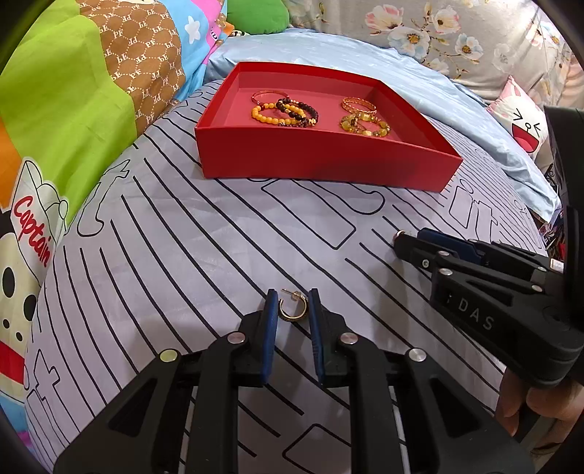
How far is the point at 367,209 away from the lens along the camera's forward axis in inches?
6.98

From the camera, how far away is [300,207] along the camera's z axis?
16.9cm

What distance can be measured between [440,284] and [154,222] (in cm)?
18.3

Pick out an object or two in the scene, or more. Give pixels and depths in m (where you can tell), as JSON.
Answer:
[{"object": "colourful cartoon quilt", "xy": [73, 108]}, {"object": "cat-face cushion", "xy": [522, 121]}, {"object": "thin gold hoop earring", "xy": [292, 307]}, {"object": "red tray", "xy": [327, 164], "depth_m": 0.172}]

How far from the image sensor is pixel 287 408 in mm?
94

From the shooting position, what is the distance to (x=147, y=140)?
200 mm

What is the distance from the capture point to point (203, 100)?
270 millimetres

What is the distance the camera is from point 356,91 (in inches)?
12.53

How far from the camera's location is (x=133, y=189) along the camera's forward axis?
16.0cm

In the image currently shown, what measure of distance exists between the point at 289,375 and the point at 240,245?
0.09m

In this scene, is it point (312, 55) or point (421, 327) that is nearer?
point (421, 327)

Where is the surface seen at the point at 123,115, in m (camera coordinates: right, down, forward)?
(-0.192, -0.140, 0.174)

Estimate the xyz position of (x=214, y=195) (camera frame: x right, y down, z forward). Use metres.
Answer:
(-0.060, -0.033, 0.166)

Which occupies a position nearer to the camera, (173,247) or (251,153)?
(173,247)

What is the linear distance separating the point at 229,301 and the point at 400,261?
0.12 metres

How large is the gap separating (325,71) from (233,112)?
17.7 cm

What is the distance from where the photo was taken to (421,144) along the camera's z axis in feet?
0.74

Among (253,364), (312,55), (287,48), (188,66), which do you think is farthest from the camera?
(287,48)
